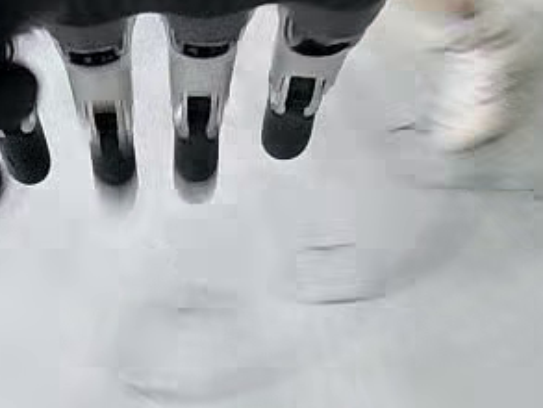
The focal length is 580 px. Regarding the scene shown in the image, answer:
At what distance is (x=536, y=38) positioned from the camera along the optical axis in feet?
3.135

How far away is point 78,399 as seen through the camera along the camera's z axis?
3.134ft

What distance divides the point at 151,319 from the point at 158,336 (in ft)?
0.126

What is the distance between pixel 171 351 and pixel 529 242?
1.714 feet

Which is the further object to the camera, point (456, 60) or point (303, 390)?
point (456, 60)

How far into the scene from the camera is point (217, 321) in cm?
92.4

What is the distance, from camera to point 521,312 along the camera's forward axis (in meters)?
0.751

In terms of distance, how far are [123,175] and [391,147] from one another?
0.812m

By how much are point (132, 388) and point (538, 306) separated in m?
0.583

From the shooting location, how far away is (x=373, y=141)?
984 mm

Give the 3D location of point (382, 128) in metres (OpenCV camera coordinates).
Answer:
(0.168, -0.116, 0.990)

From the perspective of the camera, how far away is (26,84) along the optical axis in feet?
0.214

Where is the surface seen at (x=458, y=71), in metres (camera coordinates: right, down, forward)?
(0.268, -0.194, 0.967)

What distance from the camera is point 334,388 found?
2.594ft

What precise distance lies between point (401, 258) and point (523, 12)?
0.429m

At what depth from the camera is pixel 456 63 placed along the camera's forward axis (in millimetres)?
974

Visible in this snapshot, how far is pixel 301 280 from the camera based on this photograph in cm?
90.3

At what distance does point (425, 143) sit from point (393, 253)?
181 mm

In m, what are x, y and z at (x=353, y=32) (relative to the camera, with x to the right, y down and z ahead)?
(0.011, -0.024, 0.091)
